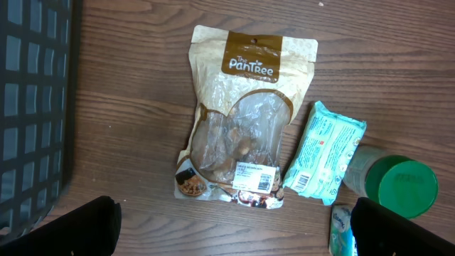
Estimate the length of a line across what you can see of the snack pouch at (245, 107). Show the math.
Real size ≈ 21.6 cm
Edge pixels: (234, 201), (254, 34)
Size in pixels = √((254 - 234)² + (201 - 34)²) = 168 px
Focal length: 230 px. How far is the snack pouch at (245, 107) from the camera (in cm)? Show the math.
Depth = focal length · real size / size in pixels = 230 · 21.6 / 168 = 29.6 cm
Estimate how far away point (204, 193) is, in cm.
30.2
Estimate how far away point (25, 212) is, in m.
0.217
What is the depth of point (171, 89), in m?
0.306
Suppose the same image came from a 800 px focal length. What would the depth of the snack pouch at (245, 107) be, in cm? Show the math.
Depth = focal length · real size / size in pixels = 800 · 21.6 / 168 = 102.9 cm
